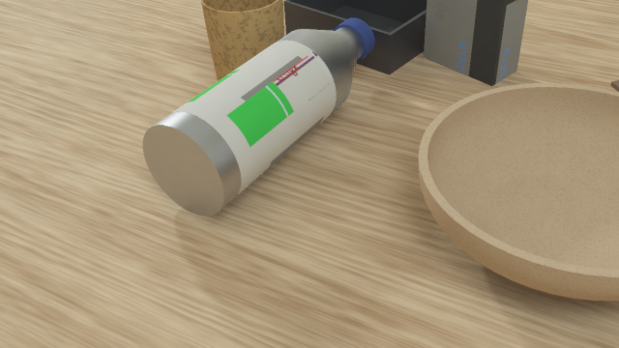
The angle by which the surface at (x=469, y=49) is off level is 90°.
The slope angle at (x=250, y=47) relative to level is 88°.
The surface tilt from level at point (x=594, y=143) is 39°.
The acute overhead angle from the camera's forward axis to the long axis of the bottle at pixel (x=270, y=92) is 36°.
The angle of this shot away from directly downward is 52°.
